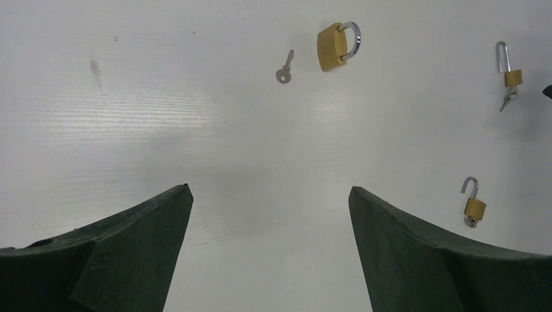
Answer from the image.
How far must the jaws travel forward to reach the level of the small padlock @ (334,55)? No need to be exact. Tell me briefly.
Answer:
The approach-axis offset between the TCP and the small padlock @ (334,55) is 22 centimetres.
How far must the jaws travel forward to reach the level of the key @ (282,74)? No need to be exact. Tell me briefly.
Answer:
The approach-axis offset between the TCP and the key @ (282,74) is 21 centimetres.
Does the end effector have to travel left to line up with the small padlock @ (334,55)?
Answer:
no
